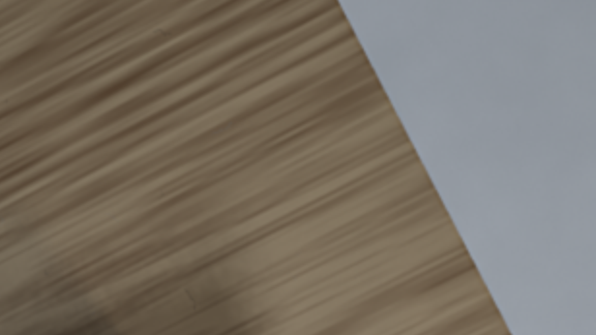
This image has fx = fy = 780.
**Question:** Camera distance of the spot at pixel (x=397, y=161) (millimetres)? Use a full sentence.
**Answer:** The camera sees the spot at pixel (x=397, y=161) at a depth of 298 mm.

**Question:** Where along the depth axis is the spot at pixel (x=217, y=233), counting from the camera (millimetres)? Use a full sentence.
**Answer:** By my estimate, the spot at pixel (x=217, y=233) is 303 mm from the camera.

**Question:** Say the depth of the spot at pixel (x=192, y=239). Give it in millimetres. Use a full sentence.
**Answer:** Seen from the camera, the spot at pixel (x=192, y=239) lies at a depth of 303 mm.

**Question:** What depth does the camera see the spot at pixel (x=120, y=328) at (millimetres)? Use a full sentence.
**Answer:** Looking through the camera, the spot at pixel (x=120, y=328) is about 309 mm away.

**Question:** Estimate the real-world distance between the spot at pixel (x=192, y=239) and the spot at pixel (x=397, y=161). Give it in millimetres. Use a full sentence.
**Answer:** Going straight from the spot at pixel (x=192, y=239) to the spot at pixel (x=397, y=161) covers 84 mm.

